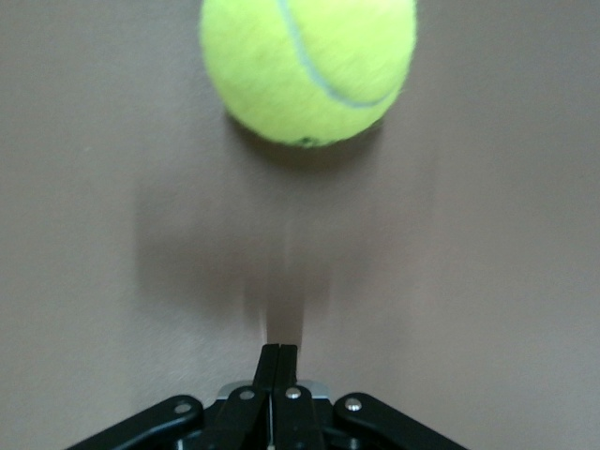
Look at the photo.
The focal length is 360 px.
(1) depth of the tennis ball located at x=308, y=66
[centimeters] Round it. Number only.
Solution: 10
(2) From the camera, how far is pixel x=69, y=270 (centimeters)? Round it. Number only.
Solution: 15
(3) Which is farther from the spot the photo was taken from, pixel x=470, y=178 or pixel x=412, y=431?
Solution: pixel x=470, y=178
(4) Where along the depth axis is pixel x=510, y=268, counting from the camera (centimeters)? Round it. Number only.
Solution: 18
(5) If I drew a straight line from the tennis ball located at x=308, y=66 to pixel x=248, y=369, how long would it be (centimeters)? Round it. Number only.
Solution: 13
